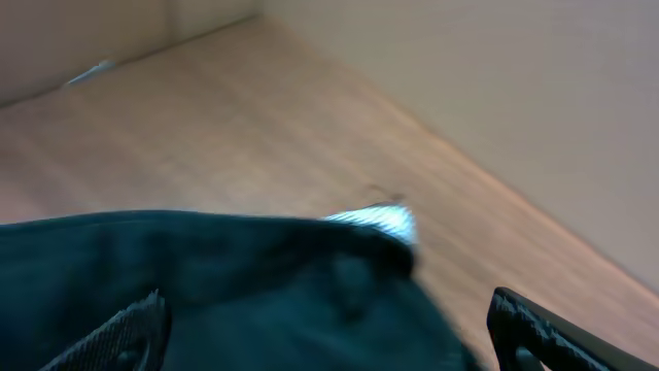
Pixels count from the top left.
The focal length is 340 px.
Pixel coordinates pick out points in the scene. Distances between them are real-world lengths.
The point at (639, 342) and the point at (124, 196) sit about 40.9 centimeters from each other.
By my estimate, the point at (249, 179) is 25.0 centimeters from the camera.
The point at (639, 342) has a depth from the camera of 27.1 centimeters.
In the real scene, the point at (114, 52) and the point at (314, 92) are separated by 17.1 centimeters, point to point.
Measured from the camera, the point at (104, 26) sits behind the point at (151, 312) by 16.3 centimeters.
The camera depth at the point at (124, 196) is 21.5 centimeters.
